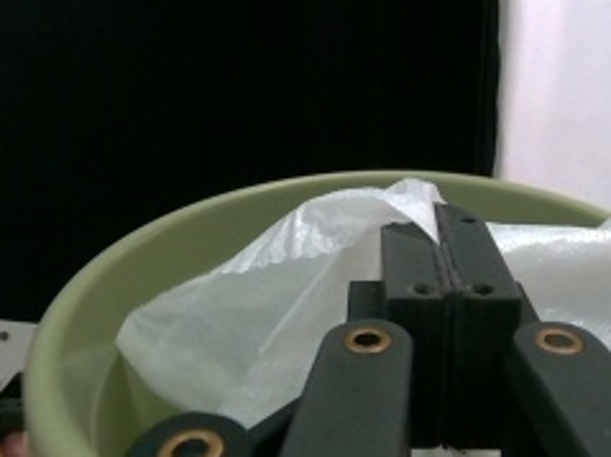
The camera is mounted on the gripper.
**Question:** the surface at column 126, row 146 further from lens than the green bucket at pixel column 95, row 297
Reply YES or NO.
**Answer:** YES.

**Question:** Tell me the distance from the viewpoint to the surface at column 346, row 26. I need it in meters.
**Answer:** 1.501 m.

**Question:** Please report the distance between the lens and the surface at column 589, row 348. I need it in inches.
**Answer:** 2.6 in.

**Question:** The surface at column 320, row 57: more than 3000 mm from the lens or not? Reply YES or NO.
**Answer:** NO.

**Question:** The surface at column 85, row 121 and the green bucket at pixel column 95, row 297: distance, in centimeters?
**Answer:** 105.4 cm.

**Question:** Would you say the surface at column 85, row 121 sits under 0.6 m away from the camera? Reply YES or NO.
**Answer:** NO.

